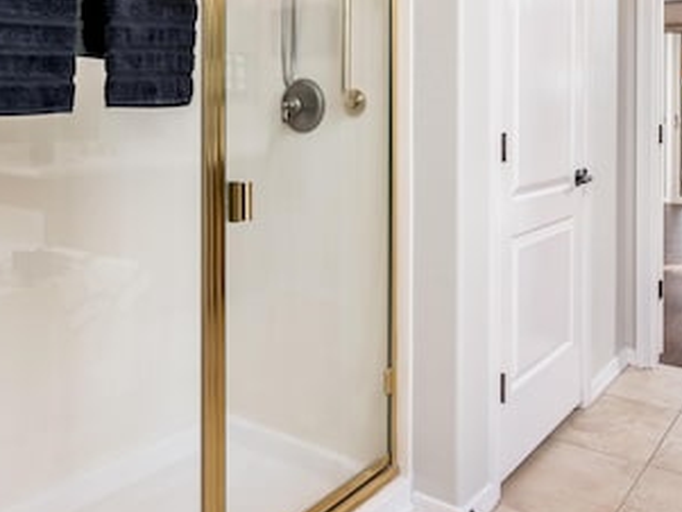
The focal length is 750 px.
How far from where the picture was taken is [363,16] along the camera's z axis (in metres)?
2.10

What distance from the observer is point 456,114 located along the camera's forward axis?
6.83ft

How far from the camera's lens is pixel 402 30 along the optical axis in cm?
212

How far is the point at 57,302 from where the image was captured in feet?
6.81

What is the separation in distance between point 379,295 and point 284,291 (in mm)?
310

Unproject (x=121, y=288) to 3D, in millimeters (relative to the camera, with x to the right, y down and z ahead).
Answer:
(-662, 97, 2213)

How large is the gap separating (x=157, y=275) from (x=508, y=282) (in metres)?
1.08

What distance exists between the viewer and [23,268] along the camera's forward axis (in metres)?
1.98

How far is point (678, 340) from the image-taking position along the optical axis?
13.4ft

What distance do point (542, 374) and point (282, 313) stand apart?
107 cm

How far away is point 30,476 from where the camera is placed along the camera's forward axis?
2043mm

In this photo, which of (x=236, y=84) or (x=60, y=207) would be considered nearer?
(x=236, y=84)

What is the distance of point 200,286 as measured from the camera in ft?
5.66

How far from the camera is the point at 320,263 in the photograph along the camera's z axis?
7.19 ft

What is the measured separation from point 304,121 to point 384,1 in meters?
0.42

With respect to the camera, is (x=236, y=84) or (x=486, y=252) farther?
(x=486, y=252)

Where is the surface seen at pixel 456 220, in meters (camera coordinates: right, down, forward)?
(0.31, -0.10, 2.12)

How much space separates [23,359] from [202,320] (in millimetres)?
631

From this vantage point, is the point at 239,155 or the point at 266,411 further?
the point at 266,411

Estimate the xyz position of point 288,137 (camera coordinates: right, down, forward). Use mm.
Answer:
(-144, -322, 2001)

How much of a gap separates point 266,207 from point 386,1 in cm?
71
